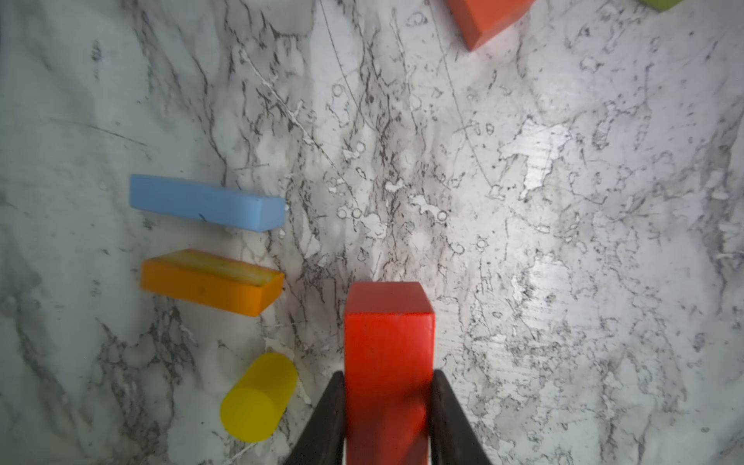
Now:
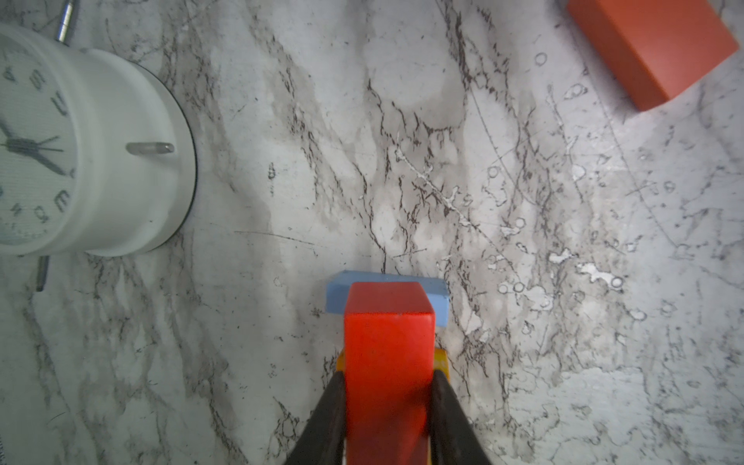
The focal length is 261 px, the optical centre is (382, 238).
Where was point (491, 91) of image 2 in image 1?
[339, 3]
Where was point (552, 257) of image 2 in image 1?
[388, 186]
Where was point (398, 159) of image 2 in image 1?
[242, 61]
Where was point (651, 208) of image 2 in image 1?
[473, 147]
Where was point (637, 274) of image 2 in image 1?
[459, 210]
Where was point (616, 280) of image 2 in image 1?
[441, 214]
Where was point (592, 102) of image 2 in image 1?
[431, 33]
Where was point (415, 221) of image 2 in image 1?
[258, 132]
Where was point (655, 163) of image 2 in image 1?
[479, 104]
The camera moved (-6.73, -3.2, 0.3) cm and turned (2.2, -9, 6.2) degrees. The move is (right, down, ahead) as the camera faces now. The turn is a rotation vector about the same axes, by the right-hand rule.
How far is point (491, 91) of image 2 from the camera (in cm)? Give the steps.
In image 1: (339, 3)
Lens distortion: small, but non-square pixels can throw off triangulation
Estimated depth ≈ 13.2 cm
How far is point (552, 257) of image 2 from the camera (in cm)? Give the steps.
In image 1: (388, 186)
Lens distortion: small
Corrected for the turn = (388, 186) rotated by (-2.2, 9, -6.2) degrees = (424, 193)
Shift in x = 424 - 552 = -128 px
Pixels from centre = 424 - 382 = 42 px
Depth = (focal length * move right - pixels from centre * move ahead) / shift = (261 * (-6.73) - 42 * 0.3) / (-128) = (-1756.53 - 12.6) / (-128) = -1769.13 / (-128) = 13.8 cm
